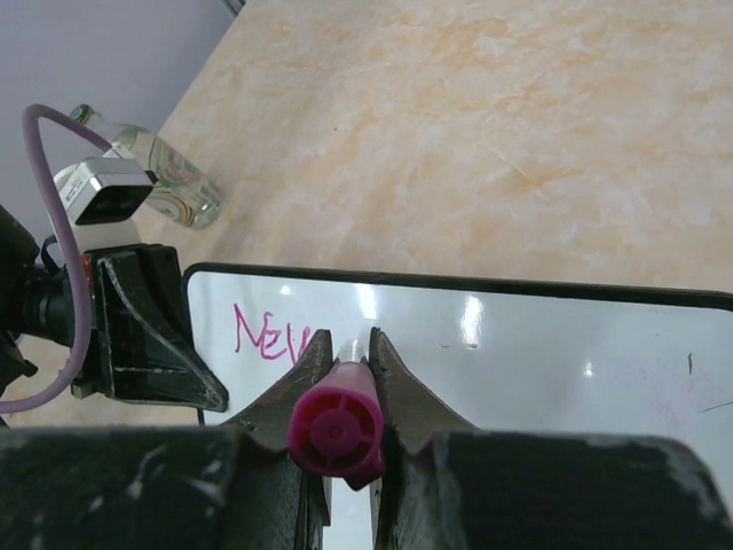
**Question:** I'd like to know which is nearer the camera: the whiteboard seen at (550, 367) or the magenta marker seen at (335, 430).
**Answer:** The magenta marker, it seems.

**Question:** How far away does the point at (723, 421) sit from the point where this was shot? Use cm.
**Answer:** Around 15.8 centimeters.

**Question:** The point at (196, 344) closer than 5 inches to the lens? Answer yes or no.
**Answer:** No

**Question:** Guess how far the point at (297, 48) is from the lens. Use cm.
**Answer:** Around 60.3 centimeters.

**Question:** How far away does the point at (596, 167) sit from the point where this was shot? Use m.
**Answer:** Maybe 0.347 meters.

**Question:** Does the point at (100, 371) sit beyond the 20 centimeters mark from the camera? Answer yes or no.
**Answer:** Yes

